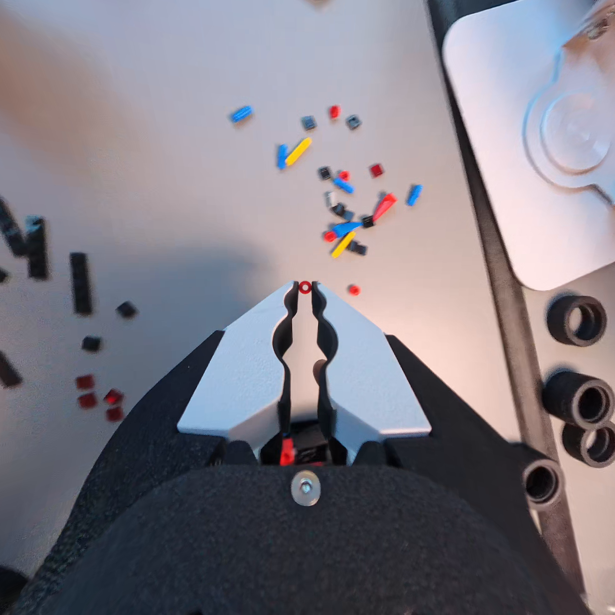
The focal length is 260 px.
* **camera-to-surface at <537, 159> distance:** 0.208 m
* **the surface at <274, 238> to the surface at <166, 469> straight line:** 0.160 m
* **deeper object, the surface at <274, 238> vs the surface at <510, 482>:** the surface at <274, 238>
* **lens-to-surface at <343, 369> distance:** 0.080 m
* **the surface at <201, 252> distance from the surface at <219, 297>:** 0.034 m
